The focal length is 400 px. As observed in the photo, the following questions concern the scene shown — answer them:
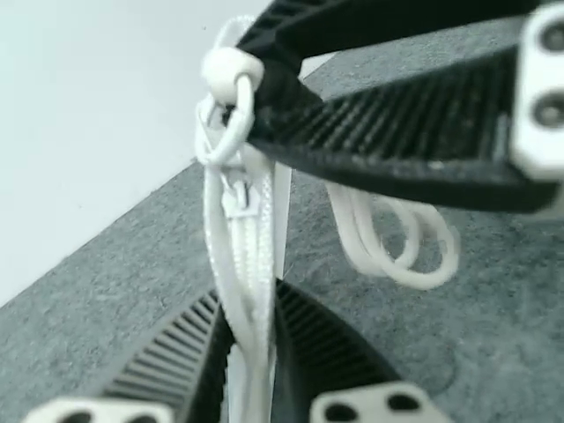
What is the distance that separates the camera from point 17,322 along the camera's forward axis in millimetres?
381

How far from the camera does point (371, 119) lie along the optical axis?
7.2 centimetres

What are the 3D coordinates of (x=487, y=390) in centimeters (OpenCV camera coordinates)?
(10.7, 9.1, 20.7)

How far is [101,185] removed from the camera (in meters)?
0.438

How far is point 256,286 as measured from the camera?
0.370 ft

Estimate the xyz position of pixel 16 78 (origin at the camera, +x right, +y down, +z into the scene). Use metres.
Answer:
(-0.247, -0.127, 0.369)

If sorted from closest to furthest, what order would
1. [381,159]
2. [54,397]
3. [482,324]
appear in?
[381,159] → [482,324] → [54,397]

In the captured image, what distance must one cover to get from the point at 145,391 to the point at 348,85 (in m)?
0.476

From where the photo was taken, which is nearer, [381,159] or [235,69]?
[381,159]

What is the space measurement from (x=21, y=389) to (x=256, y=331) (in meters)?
0.318

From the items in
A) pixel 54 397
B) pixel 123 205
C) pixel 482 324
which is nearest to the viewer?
pixel 482 324

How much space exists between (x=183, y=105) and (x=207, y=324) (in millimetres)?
411

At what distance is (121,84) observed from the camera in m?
0.422

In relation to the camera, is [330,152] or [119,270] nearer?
[330,152]

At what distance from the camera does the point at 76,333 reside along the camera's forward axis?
34.1cm

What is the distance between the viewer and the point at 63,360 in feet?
1.074

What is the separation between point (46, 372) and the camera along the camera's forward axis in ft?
1.072

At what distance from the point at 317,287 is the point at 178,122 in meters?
0.288

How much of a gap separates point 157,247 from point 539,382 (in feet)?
1.004

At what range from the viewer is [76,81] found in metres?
0.398

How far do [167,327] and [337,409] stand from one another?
0.047 meters

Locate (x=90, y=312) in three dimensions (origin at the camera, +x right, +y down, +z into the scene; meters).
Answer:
(-0.169, 0.085, 0.351)
